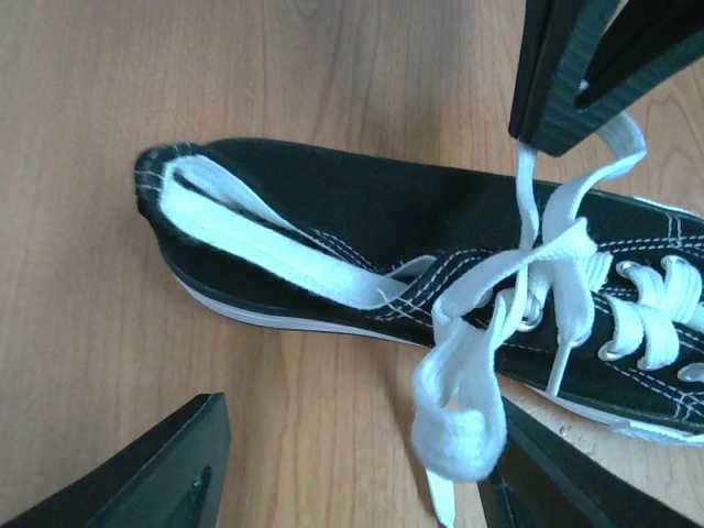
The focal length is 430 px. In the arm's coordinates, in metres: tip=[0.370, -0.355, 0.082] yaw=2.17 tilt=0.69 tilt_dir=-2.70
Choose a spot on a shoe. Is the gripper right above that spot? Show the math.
Shoe: at (284, 235)
Going straight down, the gripper lands at: (328, 402)
Gap right in the image ≈ -0.017 m
Gap up in the image ≈ 0.049 m
Image right, in the arm's axes = (cos(yaw), sin(yaw)) = (cos(2.17), sin(2.17)) = (-0.564, 0.826)
Image up, in the arm's axes = (-sin(yaw), cos(yaw)) = (-0.826, -0.564)
Move = gap right * image right + gap up * image up = -0.017 * (-0.564, 0.826) + 0.049 * (-0.826, -0.564) = (-0.031, -0.042) m
Target = tip + move = (0.370, -0.355) + (-0.031, -0.042) = (0.339, -0.397) m
Distance to move = sqrt((-0.031)^2 + (-0.042)^2) = 0.052 m
Lined up (within 0.02 m)? 0.052 >= 0.02, so no
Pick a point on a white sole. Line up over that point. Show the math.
White sole: at (656, 433)
Going straight down, the gripper lands at: (328, 402)
Gap right in the image ≈ 0.115 m
Gap up in the image ≈ -0.011 m
Image right, in the arm's axes = (cos(yaw), sin(yaw)) = (cos(2.17), sin(2.17)) = (-0.564, 0.826)
Image up, in the arm's axes = (-sin(yaw), cos(yaw)) = (-0.826, -0.564)
Move = gap right * image right + gap up * image up = 0.115 * (-0.564, 0.826) + (-0.011) * (-0.826, -0.564) = (-0.056, 0.101) m
Target = tip + move = (0.370, -0.355) + (-0.056, 0.101) = (0.314, -0.254) m
Distance to move = sqrt((-0.056)^2 + 0.101^2) = 0.115 m
Already lined up (within 0.02 m)? 0.115 >= 0.02, so no
